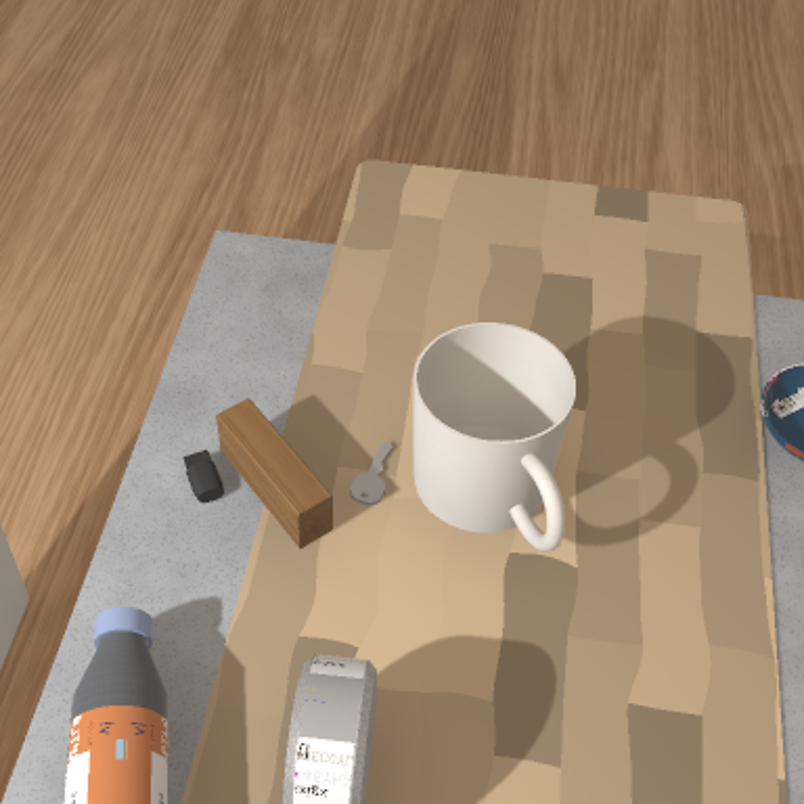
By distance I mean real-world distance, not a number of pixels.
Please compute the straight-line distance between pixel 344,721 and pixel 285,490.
7 in

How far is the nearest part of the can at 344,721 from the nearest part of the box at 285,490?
4 in

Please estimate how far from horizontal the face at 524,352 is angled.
88 deg

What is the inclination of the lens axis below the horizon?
49 deg

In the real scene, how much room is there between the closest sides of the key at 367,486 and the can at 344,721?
5 in

